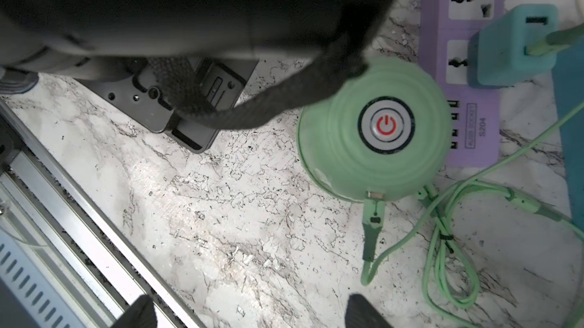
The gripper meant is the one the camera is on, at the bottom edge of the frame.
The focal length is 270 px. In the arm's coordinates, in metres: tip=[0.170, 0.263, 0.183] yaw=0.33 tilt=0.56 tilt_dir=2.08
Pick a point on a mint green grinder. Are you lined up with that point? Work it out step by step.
Mint green grinder: pixel (375, 132)
Spot straight below the gripper: (272, 230)
Gap right in the picture: about 0.061 m
Gap up in the picture: about 0.069 m
Picture right, in the arm's axes = (cos(yaw), sin(yaw)) = (cos(0.33), sin(0.33)) = (0.946, 0.324)
Picture up, in the arm's axes = (-sin(yaw), cos(yaw)) = (-0.324, 0.946)
Move = gap right * picture right + gap up * picture up = 0.061 * (0.946, 0.324) + 0.069 * (-0.324, 0.946) = (0.035, 0.085) m
Target = tip + move = (0.170, 0.263) + (0.035, 0.085) = (0.205, 0.348) m
Length of the move = sqrt(0.035^2 + 0.085^2) = 0.092 m
Lined up (within 0.02 m)? 0.092 >= 0.02, so no
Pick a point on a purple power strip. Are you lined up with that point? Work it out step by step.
Purple power strip: pixel (463, 60)
Spot straight below the gripper: (272, 230)
Gap right in the picture: about 0.157 m
Gap up in the picture: about 0.138 m
Picture right, in the arm's axes = (cos(yaw), sin(yaw)) = (cos(0.33), sin(0.33)) = (0.946, 0.324)
Picture up, in the arm's axes = (-sin(yaw), cos(yaw)) = (-0.324, 0.946)
Move = gap right * picture right + gap up * picture up = 0.157 * (0.946, 0.324) + 0.138 * (-0.324, 0.946) = (0.104, 0.181) m
Target = tip + move = (0.170, 0.263) + (0.104, 0.181) = (0.274, 0.444) m
Length of the move = sqrt(0.104^2 + 0.181^2) = 0.209 m
Lined up (within 0.02 m)? 0.209 >= 0.02, so no
